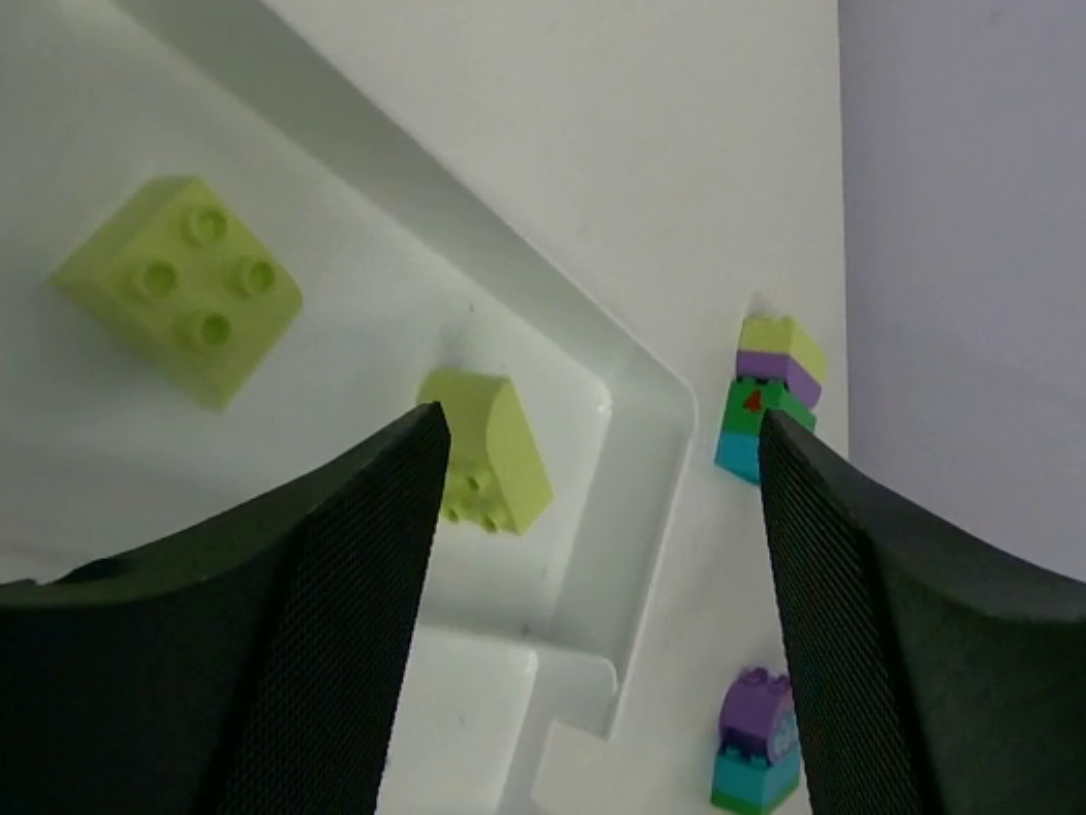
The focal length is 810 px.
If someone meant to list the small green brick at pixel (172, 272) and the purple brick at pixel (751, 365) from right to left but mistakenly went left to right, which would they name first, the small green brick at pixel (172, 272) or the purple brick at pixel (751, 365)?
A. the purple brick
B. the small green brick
B
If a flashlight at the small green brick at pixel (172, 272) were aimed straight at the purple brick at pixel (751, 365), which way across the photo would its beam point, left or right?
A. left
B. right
B
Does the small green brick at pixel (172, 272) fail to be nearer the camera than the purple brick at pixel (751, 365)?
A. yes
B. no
B
